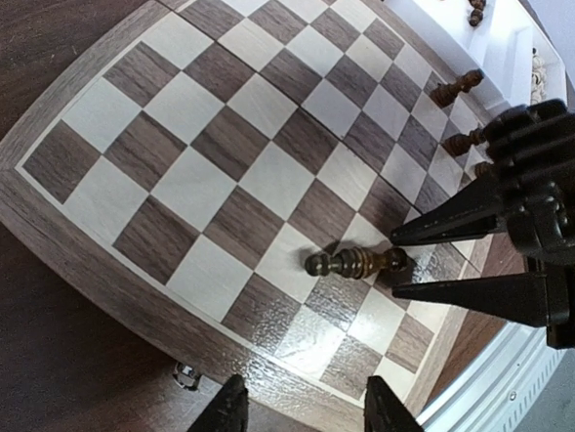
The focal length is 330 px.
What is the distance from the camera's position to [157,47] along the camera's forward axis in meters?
0.15

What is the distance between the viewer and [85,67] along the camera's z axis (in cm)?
13.7

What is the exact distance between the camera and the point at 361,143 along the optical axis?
0.19 meters

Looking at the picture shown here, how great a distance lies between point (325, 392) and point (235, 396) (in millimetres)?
97

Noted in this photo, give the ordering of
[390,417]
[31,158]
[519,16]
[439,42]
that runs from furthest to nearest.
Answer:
[519,16] → [439,42] → [31,158] → [390,417]

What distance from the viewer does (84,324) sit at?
14.2 cm

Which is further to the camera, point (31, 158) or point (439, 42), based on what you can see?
point (439, 42)

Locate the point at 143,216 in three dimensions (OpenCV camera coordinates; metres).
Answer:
(-0.066, 0.000, 0.141)

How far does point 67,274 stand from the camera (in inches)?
4.88

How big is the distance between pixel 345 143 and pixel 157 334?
0.14 m

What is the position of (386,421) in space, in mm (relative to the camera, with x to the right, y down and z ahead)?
(23, 49, 66)

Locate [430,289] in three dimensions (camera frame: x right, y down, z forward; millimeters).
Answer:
(66, 34, 141)

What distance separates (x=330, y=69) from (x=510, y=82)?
28.8cm

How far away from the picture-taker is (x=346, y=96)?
0.19 meters

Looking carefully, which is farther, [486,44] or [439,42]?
[486,44]

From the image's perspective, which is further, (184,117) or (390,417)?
(184,117)

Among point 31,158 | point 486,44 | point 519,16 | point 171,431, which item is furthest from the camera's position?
point 519,16

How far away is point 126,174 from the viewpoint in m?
0.14

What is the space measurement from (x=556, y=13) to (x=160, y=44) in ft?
2.64

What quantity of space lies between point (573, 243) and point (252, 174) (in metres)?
0.14

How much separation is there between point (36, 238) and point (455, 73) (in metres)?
0.32

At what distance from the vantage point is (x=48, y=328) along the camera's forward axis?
0.440ft

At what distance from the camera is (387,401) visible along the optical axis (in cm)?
7.3
